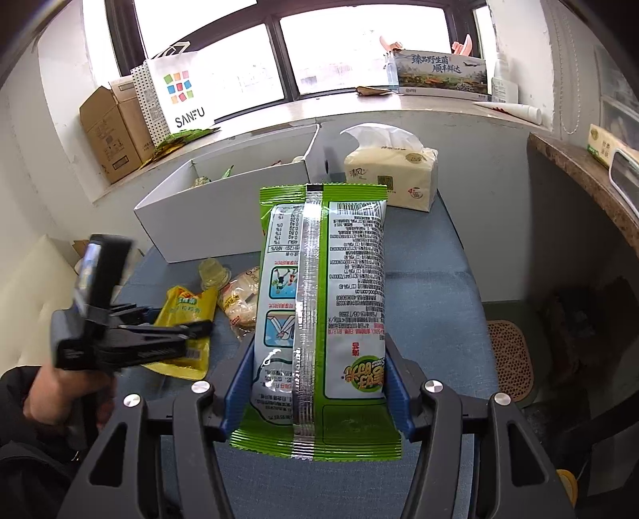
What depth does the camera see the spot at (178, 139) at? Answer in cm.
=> The depth is 60 centimetres.
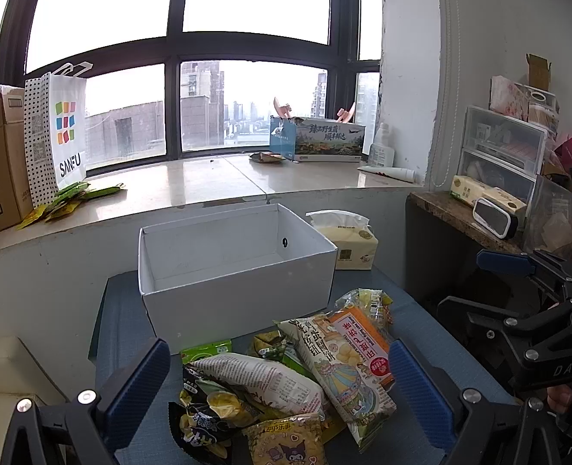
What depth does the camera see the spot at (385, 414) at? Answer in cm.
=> The depth is 22 centimetres.
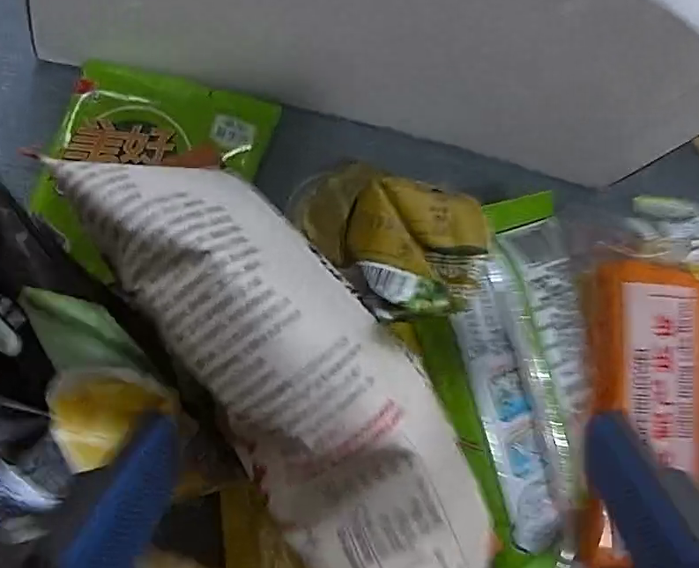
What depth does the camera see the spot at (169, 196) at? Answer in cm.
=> The depth is 11 centimetres.
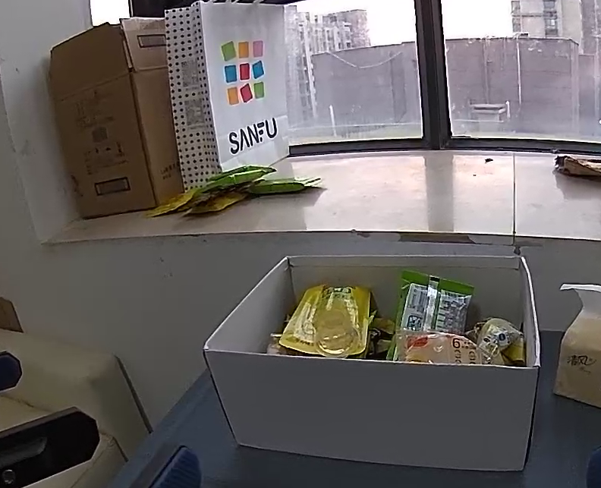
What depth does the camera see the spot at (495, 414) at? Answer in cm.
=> The depth is 32 centimetres.
